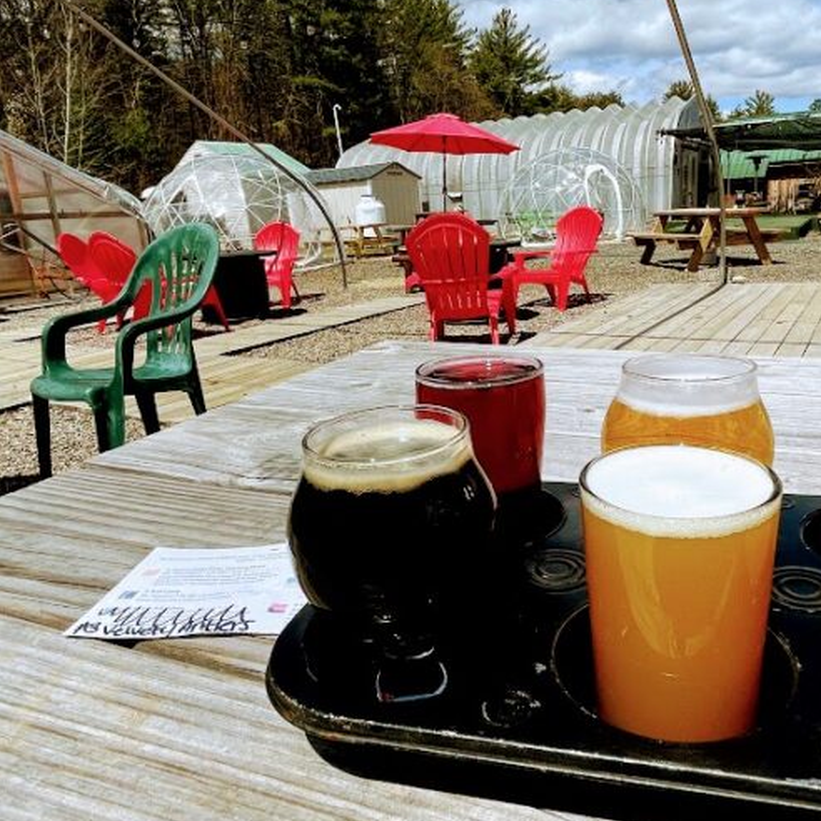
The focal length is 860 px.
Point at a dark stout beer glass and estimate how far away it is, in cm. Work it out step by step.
Position in the image: (389, 533)
Endpoints: (386, 406), (401, 696)
Apparent size = √((401 − 386)² + (696 − 406)²) = 290 px
Physical size ≈ 9.3 cm
Distance = focal length × physical size ÷ apparent size = 860 × 9.3 ÷ 290 = 27.6 cm
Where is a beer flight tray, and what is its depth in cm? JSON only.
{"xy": [793, 743], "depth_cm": 26.6}
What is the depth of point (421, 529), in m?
0.274
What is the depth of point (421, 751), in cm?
27.2
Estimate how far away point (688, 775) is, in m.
0.263
